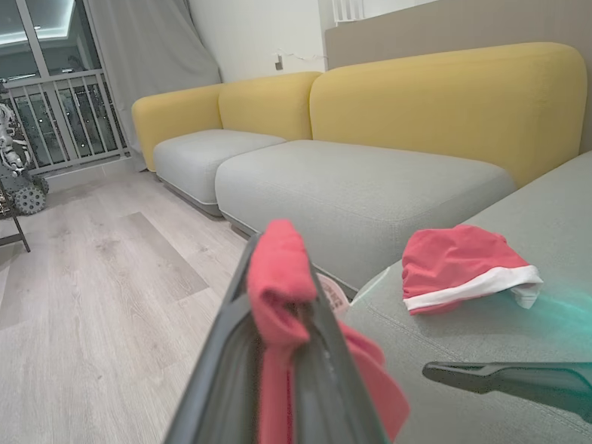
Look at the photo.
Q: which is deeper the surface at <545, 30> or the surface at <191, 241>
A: the surface at <191, 241>
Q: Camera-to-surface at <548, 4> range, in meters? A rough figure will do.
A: 1.2 m
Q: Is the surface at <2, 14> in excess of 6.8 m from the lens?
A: no
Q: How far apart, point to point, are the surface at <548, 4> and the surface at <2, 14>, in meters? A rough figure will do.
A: 4.2 m
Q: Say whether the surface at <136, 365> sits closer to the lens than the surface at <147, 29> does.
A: yes
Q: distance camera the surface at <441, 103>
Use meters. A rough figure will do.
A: 1.3 m
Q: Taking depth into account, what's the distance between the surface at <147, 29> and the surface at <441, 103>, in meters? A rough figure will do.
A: 3.2 m
